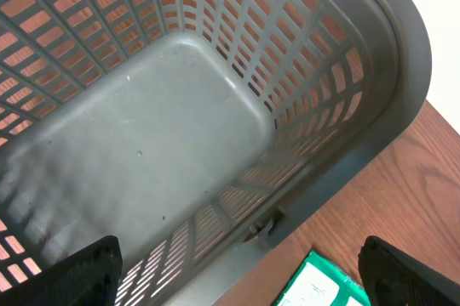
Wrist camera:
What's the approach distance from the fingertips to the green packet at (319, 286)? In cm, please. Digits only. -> 20.9
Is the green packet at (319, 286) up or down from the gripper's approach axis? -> down
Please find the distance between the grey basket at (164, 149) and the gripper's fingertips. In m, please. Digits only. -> 0.335
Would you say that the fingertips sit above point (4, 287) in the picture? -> yes
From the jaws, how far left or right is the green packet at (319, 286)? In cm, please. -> right 11.9
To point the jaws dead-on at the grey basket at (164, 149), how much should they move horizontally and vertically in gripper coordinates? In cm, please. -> left 11.0 and down 10.2
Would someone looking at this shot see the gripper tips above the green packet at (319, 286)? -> yes
